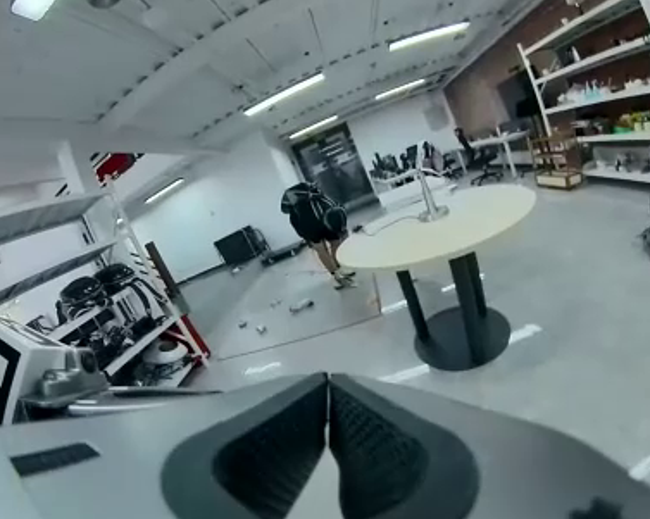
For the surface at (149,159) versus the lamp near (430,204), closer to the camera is the lamp near (430,204).
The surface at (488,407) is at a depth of 1.0 m.
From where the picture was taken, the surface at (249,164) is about 4.9 m away.
